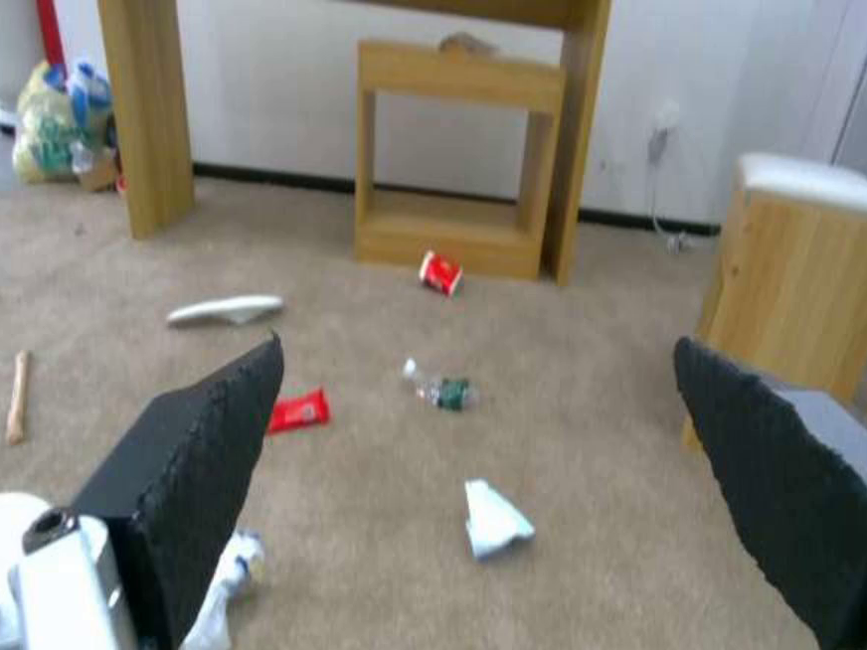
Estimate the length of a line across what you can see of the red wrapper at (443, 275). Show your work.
Actual span ≈ 11.8 cm
Edge pixels: (421, 264), (459, 283)
Span in pixels = sqrt((459 - 421)^2 + (283 - 264)^2) = 42 px
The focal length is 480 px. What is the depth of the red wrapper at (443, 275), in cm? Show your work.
Depth = focal length * actual span / span in pixels = 480 * 11.8 / 42 = 134.9 cm
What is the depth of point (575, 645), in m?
0.633
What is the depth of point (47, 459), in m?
0.777
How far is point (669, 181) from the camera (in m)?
2.069
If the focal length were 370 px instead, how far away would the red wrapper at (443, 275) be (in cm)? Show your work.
Depth = focal length * actual span / span in pixels = 370 * 11.8 / 42 = 104.0 cm
